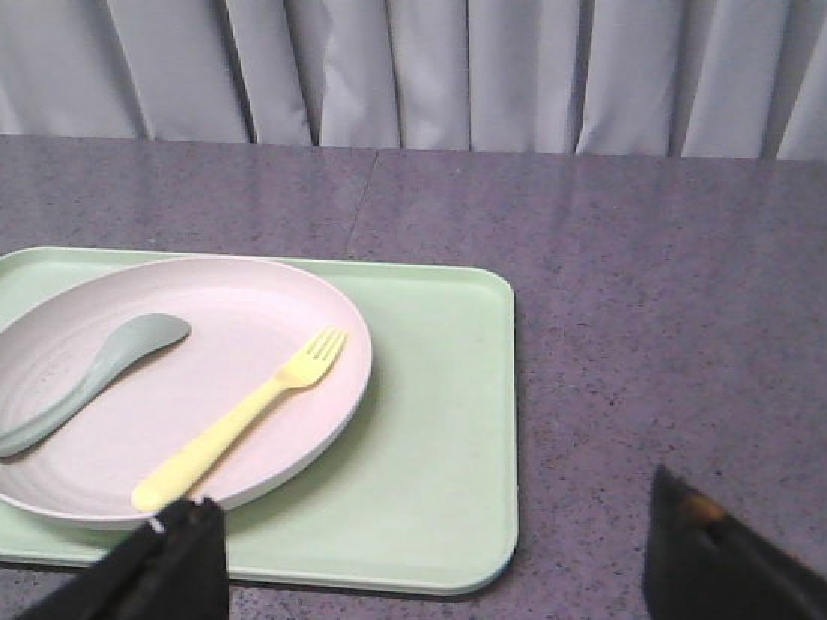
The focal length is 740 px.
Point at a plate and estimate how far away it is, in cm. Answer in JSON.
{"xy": [251, 309], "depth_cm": 49.8}
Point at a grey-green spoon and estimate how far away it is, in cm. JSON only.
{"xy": [139, 337], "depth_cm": 45.9}
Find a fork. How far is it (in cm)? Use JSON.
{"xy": [308, 364], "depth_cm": 45.1}
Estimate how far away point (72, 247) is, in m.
0.560
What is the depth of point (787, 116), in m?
0.688
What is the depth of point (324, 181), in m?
0.681
